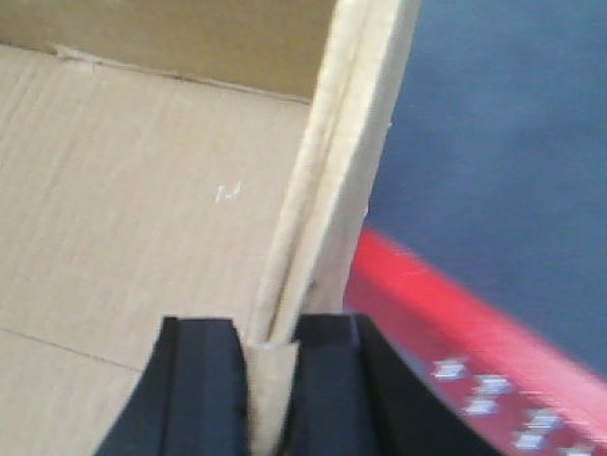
Prompt: Say whether the spot at pixel 127,197 sits closer to the lens than the spot at pixel 266,414 does. Reply YES or NO.
Response: NO

Prompt: Depth-wise, the spot at pixel 24,114 or the spot at pixel 367,379: which comes first? Reply in plain English.
Response: The spot at pixel 367,379 is nearer.

Prompt: What depth does the camera see the spot at pixel 390,391 at? Reply in plain English.
Response: Maybe 9.3 centimeters.

